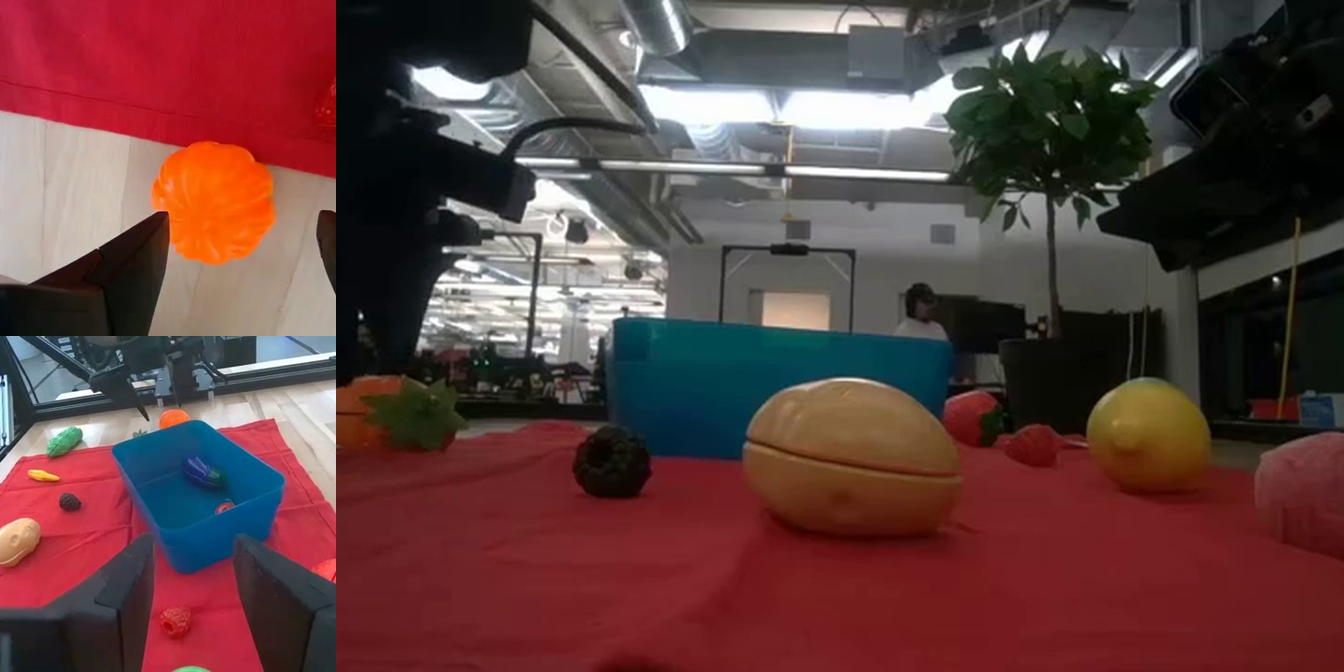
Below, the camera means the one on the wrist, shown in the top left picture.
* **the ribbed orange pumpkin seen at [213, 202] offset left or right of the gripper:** 8 mm left
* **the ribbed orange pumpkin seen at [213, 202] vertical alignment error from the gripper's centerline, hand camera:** 7 mm up
